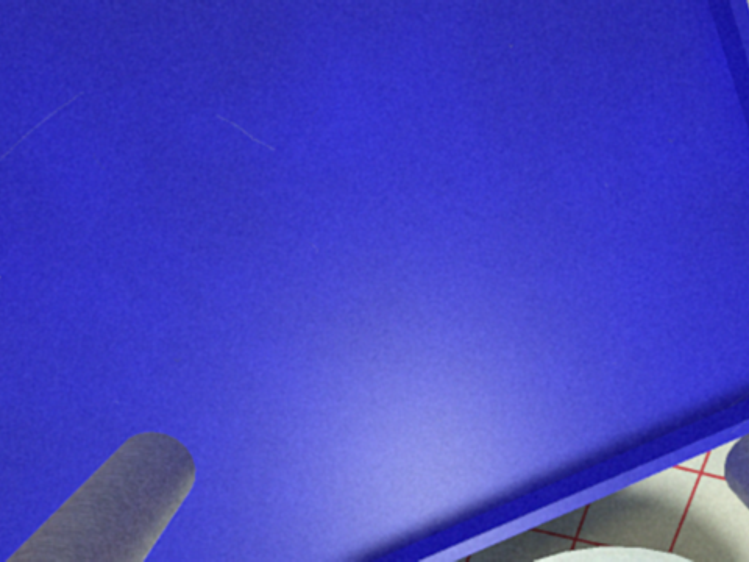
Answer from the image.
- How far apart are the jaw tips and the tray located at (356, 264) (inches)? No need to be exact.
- About 4 inches straight-line.
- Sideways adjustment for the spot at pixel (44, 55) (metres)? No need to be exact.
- Best guess: 0.12 metres left.
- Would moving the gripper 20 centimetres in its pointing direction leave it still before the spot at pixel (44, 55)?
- Nope
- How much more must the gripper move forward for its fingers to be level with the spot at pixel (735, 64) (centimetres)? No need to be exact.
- Estimated 11 centimetres.
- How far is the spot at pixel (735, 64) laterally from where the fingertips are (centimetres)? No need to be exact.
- From here, 9 centimetres right.
